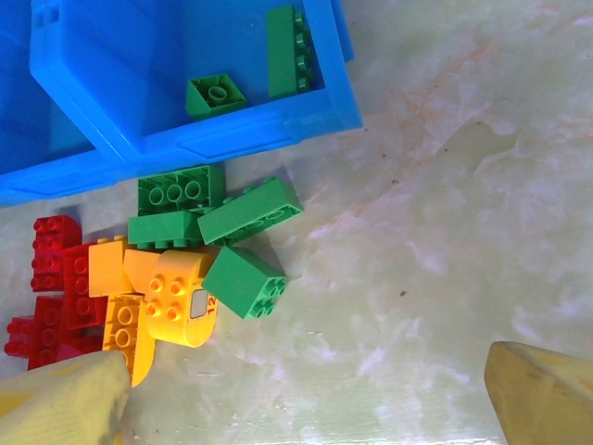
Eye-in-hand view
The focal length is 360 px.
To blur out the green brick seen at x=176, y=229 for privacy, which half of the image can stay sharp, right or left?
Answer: right
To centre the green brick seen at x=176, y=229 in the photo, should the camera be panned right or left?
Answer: left
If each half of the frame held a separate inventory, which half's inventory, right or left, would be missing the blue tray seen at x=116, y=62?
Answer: right
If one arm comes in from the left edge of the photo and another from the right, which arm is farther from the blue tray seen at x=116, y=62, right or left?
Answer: right
